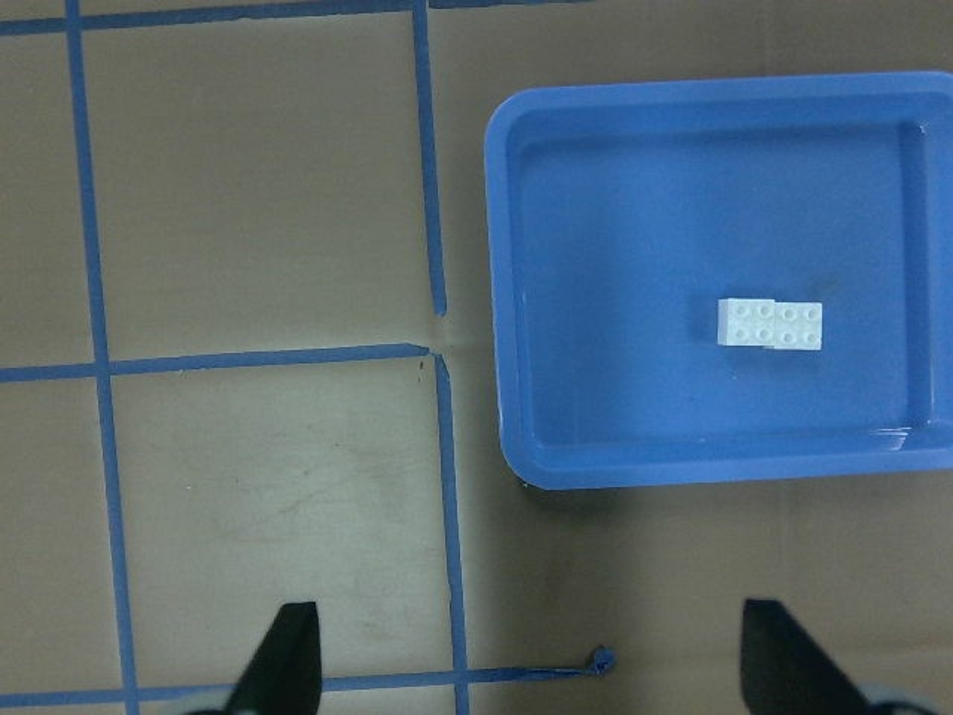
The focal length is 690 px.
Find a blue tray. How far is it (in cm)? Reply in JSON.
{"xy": [646, 201], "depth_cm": 48.8}
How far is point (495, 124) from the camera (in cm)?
45.5
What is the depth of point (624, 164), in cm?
48.7
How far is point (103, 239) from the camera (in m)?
0.49
